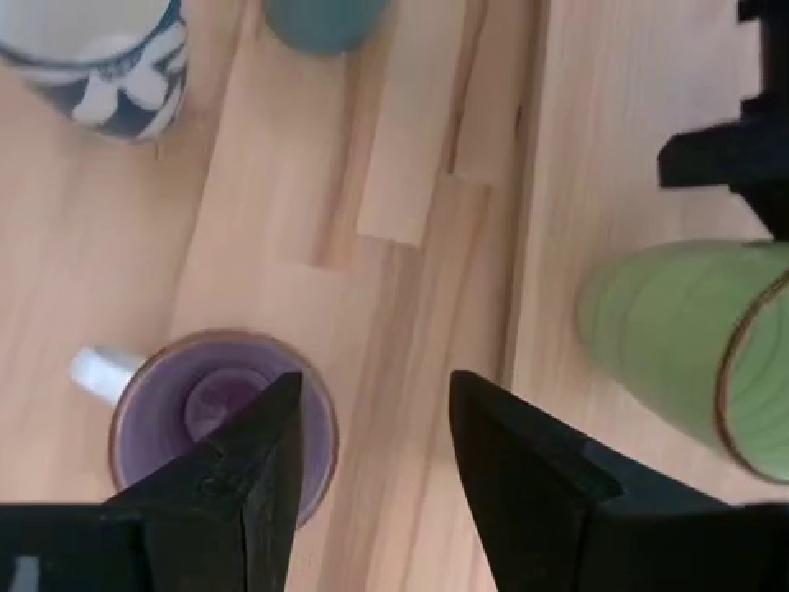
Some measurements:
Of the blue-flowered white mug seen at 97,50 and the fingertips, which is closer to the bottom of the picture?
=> The fingertips are closer to the bottom edge than the blue-flowered white mug seen at 97,50.
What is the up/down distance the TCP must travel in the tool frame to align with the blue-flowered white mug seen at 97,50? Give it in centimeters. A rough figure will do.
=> Go 7 cm up.
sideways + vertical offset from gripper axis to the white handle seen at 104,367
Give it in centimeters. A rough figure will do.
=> In gripper coordinates, pointing the fingers straight at the white handle seen at 104,367 calls for a shift of 10 cm left and 4 cm down.
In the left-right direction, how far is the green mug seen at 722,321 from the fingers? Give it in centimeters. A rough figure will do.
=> For the green mug seen at 722,321: 13 cm right.
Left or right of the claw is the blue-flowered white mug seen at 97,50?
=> Left for the blue-flowered white mug seen at 97,50.
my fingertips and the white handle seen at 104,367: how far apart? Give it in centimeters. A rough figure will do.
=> roughly 15 cm
